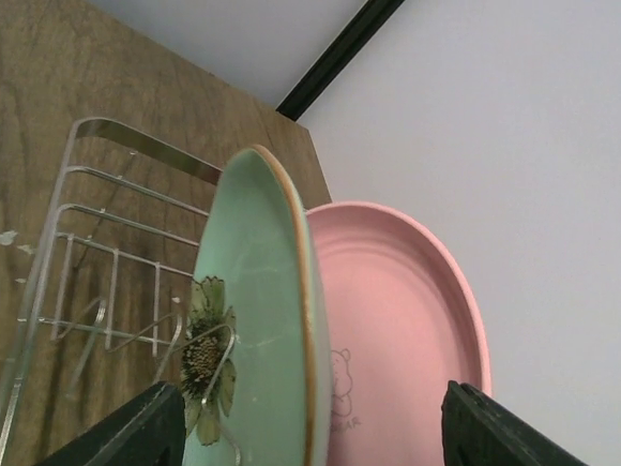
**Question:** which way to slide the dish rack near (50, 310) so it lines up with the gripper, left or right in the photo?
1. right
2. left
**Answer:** 1

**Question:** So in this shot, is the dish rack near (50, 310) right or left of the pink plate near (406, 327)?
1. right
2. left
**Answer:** 2

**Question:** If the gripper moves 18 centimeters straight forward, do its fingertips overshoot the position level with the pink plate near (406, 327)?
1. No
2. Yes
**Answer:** 2

